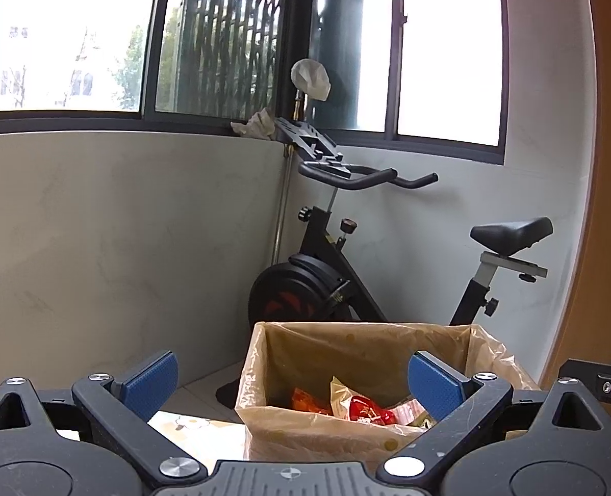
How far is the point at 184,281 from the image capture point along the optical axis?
1336mm

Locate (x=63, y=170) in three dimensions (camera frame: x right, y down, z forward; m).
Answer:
(-0.681, -0.227, 0.904)

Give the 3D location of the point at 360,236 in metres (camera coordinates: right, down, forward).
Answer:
(0.221, -0.046, 1.530)

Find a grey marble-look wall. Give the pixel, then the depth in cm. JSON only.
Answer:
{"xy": [70, 252], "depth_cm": 96.4}

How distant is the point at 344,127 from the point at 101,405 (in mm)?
1733

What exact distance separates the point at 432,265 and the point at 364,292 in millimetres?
302

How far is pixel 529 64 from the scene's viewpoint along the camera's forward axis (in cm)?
104.1

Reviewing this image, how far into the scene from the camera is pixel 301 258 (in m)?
1.36

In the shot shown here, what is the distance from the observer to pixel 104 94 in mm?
1102

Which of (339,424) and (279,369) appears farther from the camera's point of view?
(279,369)

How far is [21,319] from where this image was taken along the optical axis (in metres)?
0.85

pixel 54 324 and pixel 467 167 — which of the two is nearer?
pixel 54 324

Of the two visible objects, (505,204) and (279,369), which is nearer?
(279,369)

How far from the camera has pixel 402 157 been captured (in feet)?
4.49

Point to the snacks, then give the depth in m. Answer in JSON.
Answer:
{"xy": [365, 410], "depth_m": 0.361}

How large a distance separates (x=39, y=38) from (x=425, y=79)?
1450mm

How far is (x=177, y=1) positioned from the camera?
127.2 cm

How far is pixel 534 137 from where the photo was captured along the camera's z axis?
1.06 m

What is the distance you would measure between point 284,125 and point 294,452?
3.725 ft
